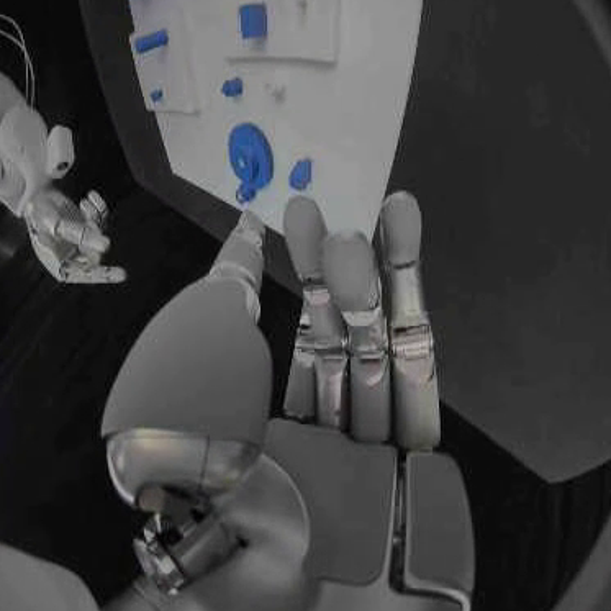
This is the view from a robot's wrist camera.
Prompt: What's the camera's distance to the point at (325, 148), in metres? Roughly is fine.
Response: about 0.16 metres

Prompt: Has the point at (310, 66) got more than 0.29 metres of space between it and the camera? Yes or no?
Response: no

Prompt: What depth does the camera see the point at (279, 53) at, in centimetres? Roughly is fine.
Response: about 12 centimetres

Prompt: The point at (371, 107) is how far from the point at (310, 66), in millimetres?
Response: about 51 millimetres

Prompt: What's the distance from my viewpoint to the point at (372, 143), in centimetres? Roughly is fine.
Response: about 14 centimetres

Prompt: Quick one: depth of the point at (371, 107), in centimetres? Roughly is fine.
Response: about 12 centimetres

